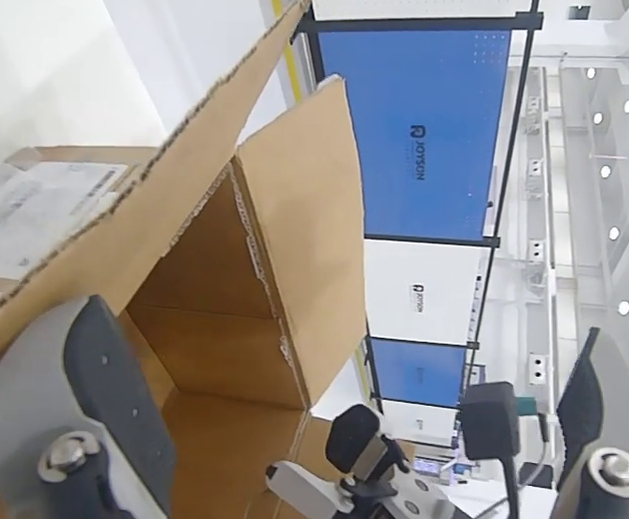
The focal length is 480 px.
Prompt: Give the depth of the spot at pixel (x=415, y=354) relative to the camera. I need it in metres.
Response: 4.46 m

Prompt: Does the camera see the spot at pixel (x=307, y=207) from a shorter distance than the spot at pixel (x=470, y=10)? (yes/no)
Response: Yes

Prompt: How far does the camera sit from the spot at pixel (x=10, y=27) (metres)?
Response: 0.34 m

Prompt: For the spot at pixel (x=501, y=17) and the spot at pixel (x=546, y=301), whose distance to the camera is larger?
Response: The spot at pixel (x=546, y=301)

Prompt: The spot at pixel (x=381, y=1) — depth (metres)?
Response: 2.29 m

